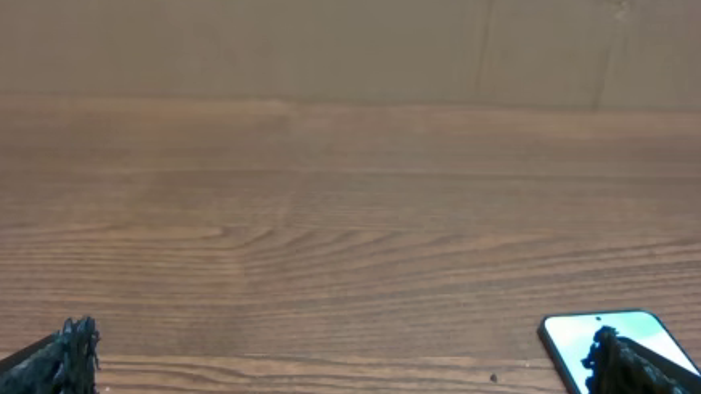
Please tell me the depth of the phone @ (566, 332) as seen from the camera. Give it in centimetres.
Answer:
31.3 cm
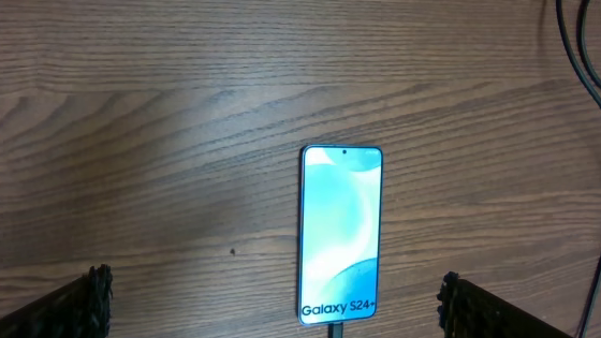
Please tell me the depth of the phone @ (340, 187) as seen from the camera. Give it in centimetres.
Answer:
30.3 cm
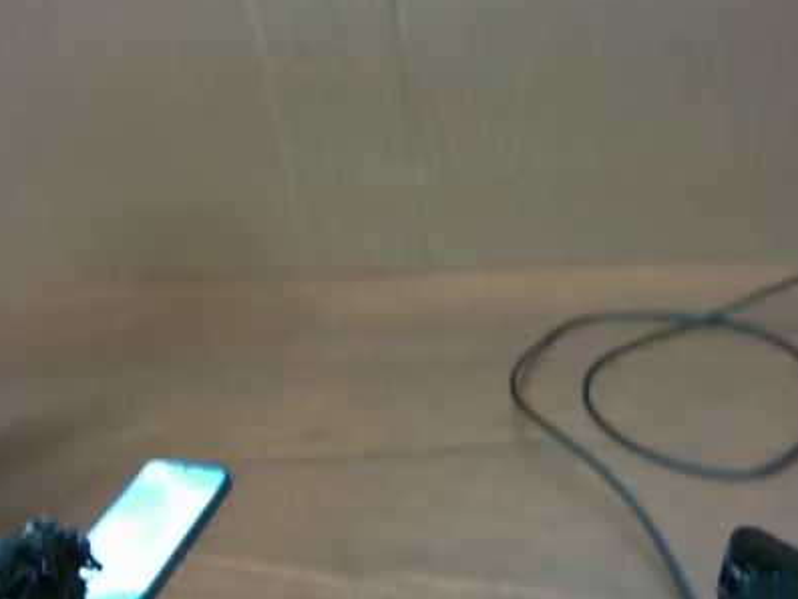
Please tell me the depth of the phone @ (145, 529) as seen from the camera. Give it in centimetres.
Answer:
43.3 cm
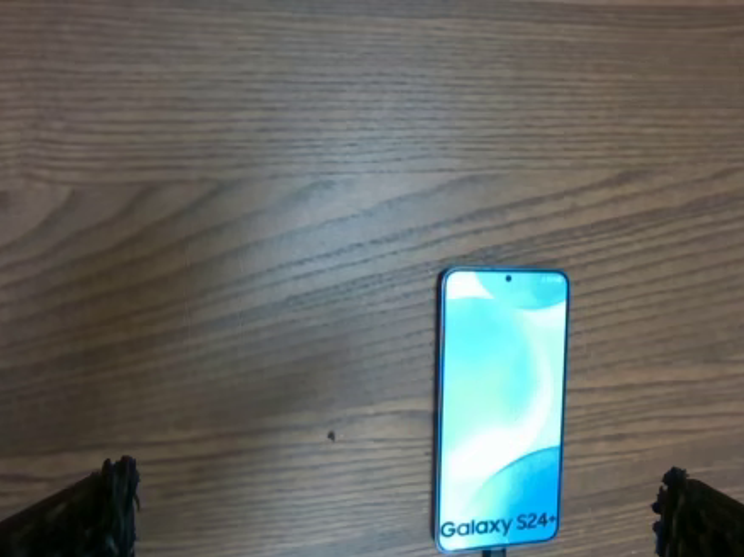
Please tell me the depth of the phone @ (505, 306) as seen from the camera. Give it in centimetres.
Answer:
30.2 cm
